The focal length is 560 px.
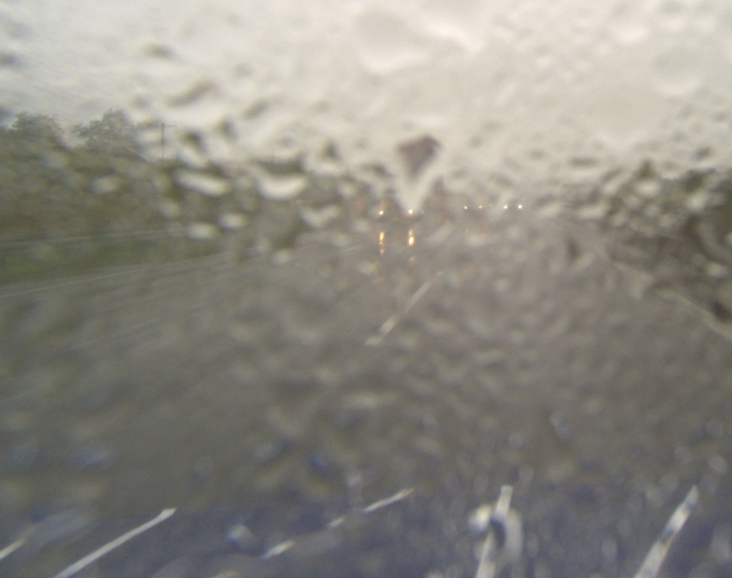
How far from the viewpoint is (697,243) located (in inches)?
434

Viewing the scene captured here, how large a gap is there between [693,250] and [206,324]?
409 inches

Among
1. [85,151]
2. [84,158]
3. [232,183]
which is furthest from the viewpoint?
[232,183]

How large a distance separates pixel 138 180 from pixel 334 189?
26.9 metres

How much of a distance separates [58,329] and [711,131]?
8.38m

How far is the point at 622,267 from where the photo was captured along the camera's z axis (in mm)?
11704

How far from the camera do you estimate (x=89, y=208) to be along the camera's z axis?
2581 cm

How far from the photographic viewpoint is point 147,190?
3124 cm

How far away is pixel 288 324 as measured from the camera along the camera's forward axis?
335 inches

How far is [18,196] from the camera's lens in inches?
928

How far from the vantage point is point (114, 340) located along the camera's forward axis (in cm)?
780

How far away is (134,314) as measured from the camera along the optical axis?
9.31 m

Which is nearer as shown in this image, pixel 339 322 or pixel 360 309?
pixel 339 322

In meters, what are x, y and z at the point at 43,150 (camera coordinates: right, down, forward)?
(-12.37, -5.79, 26.10)

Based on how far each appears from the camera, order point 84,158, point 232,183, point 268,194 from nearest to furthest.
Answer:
1. point 84,158
2. point 232,183
3. point 268,194

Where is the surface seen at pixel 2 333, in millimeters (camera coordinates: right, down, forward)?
(-4500, 459, 8995)

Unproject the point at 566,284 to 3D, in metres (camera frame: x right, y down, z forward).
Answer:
(3.57, -0.03, 9.59)

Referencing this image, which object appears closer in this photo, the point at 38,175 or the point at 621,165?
the point at 621,165

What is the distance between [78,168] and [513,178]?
27974mm

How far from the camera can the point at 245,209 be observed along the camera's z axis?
120 ft

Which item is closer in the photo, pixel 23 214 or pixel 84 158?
pixel 23 214

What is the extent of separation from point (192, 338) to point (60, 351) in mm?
1321

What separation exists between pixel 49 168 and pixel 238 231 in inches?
287
